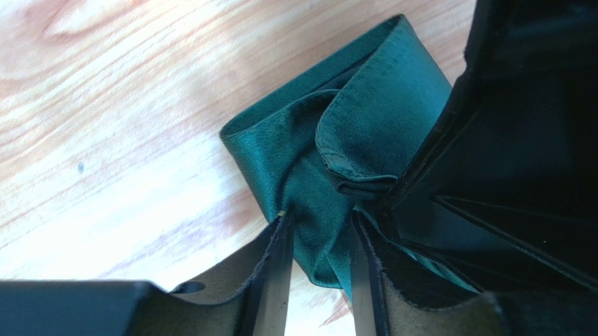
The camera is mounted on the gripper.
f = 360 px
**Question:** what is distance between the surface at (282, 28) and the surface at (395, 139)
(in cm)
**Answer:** 6.3

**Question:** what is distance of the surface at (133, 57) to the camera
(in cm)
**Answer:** 14.0

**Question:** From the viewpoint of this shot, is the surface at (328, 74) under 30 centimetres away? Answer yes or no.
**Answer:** yes

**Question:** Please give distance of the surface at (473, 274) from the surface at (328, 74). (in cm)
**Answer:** 8.8

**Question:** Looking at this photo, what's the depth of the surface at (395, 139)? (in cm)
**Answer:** 12.6

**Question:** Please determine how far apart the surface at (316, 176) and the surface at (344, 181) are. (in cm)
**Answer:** 2.2

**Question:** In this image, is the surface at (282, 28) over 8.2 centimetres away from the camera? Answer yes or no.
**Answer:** yes

